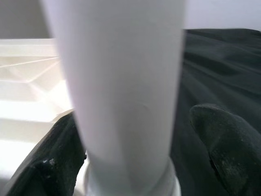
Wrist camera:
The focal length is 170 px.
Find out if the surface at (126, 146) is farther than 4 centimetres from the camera Yes.
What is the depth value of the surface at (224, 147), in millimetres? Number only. 68
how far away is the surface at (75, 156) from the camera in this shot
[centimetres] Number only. 6.8
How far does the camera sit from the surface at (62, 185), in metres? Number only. 0.062
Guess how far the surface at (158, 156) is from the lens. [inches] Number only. 2.9
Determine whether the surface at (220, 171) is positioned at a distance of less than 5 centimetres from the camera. No.
